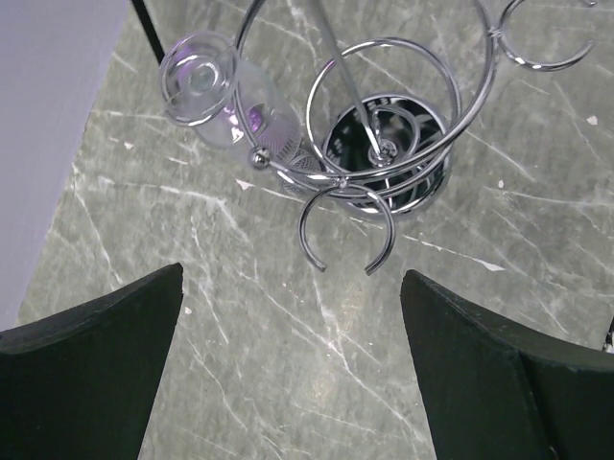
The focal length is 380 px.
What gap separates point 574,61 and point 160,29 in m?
0.526

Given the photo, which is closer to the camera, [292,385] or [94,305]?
[94,305]

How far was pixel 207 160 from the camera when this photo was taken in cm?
49.6

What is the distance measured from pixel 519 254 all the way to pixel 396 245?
4.87 inches

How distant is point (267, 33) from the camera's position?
49.1cm

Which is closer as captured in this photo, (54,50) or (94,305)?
(94,305)

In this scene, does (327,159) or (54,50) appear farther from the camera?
(54,50)

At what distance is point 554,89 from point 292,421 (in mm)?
462

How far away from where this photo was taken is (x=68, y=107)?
0.535 meters

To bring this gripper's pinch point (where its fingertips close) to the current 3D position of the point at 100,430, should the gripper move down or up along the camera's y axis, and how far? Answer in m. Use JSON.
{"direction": "down", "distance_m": 0.031}

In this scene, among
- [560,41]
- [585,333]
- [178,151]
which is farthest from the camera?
[178,151]

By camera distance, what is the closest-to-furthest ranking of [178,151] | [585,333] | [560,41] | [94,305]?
[94,305] < [585,333] < [560,41] < [178,151]

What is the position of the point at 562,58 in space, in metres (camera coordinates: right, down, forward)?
(0.270, -0.182, 0.390)

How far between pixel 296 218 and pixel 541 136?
0.277 m

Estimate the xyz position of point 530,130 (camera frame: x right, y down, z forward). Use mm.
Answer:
(236, -107, 391)

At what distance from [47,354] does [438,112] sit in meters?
0.425

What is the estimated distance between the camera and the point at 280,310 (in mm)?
447

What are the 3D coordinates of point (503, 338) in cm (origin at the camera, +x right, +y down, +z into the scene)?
(4.2, 2.3, 8.0)

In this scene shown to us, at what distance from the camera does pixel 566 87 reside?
0.386 m

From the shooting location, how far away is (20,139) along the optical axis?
493 mm

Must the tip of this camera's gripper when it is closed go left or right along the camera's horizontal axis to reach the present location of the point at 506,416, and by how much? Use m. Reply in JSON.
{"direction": "right", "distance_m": 0.044}

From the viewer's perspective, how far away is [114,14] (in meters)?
0.549

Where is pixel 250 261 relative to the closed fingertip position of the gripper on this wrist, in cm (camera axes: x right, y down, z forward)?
(-6.2, 1.8, 31.5)

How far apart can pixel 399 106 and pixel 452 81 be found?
2.47 inches

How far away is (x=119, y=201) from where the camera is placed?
529 mm

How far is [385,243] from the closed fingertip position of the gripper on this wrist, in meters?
0.273

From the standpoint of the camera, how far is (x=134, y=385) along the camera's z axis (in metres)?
0.109
